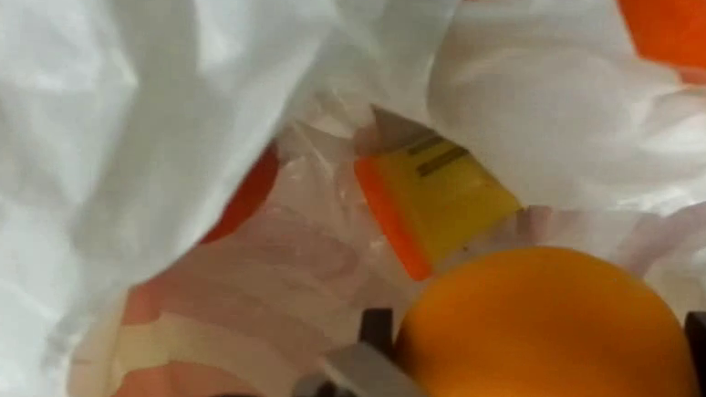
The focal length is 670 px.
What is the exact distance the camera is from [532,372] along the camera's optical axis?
0.403ft

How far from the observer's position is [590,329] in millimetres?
126

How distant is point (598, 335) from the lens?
0.13 m

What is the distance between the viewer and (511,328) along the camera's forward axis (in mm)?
128

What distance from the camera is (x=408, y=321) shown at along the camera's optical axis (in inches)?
5.59

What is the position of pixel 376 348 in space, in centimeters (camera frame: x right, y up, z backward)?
(0.5, -3.1, -13.6)

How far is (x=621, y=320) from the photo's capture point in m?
0.13

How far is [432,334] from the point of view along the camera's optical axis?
0.439 ft

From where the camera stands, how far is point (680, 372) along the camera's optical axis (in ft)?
0.42

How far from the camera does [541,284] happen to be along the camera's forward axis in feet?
0.44
